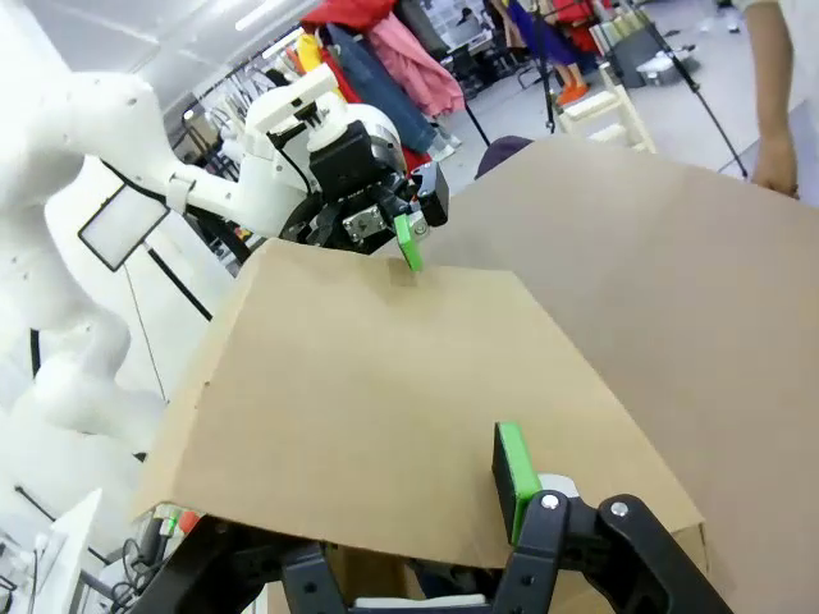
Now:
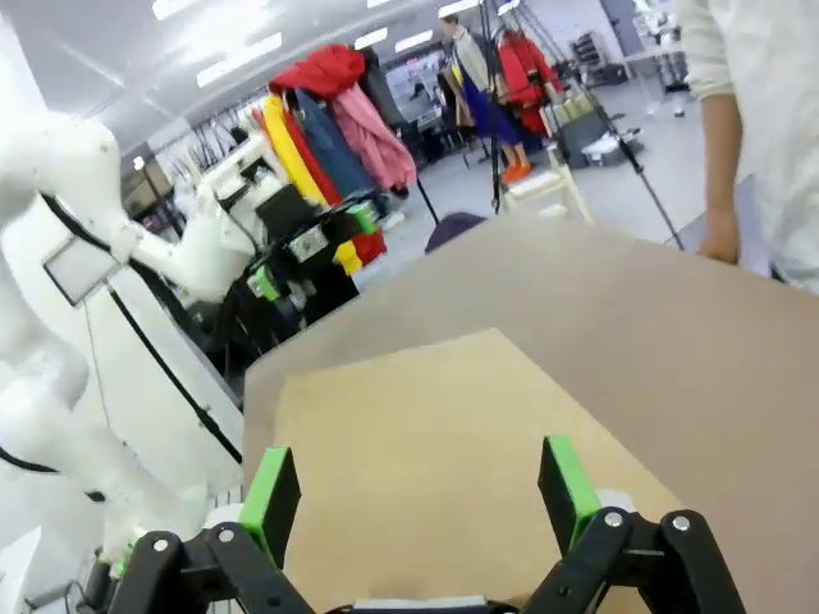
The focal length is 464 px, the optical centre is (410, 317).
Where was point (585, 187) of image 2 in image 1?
[642, 106]
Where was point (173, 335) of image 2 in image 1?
[226, 281]
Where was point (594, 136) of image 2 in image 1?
[648, 54]
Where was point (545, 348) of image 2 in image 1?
[585, 291]
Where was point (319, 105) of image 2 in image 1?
[354, 38]
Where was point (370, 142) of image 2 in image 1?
[412, 70]
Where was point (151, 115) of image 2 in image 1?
[192, 67]
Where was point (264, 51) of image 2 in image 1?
out of view
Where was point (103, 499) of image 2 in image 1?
[148, 460]
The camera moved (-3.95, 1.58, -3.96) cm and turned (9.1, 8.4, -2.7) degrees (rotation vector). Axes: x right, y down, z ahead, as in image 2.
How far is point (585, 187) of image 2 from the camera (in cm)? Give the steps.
In image 1: (642, 106)
Lens distortion: too large to triangulate
Depth ≈ 311.1 cm
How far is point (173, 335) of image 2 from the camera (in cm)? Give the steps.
In image 1: (226, 281)
Lens distortion: too large to triangulate
Depth ≈ 169.1 cm
